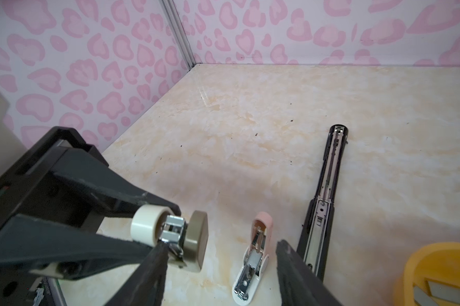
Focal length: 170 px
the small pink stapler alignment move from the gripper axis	right: 5 cm, down: 13 cm
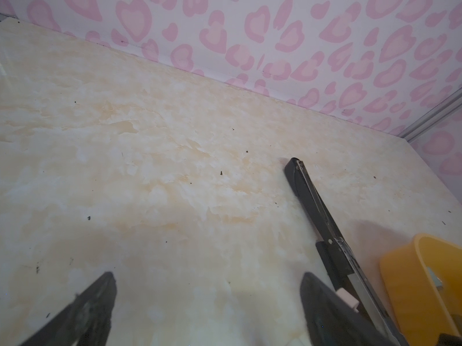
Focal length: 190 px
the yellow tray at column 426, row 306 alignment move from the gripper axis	right: 26 cm, down: 15 cm
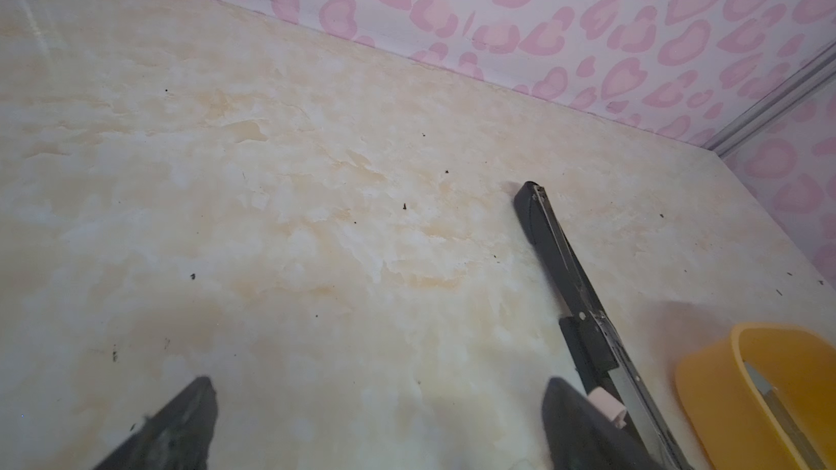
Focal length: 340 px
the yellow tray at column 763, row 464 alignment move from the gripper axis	right: 28 cm, down: 18 cm
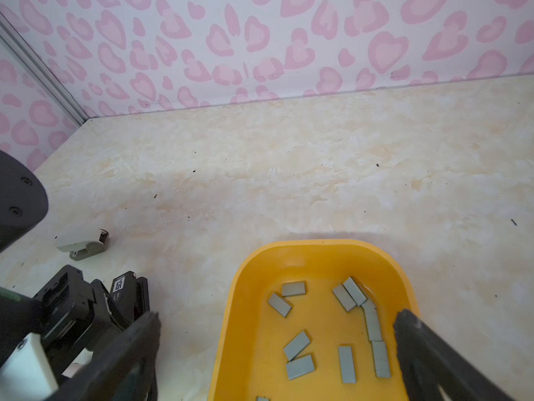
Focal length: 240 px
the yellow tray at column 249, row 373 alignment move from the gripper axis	left: 2 cm, down: 17 cm
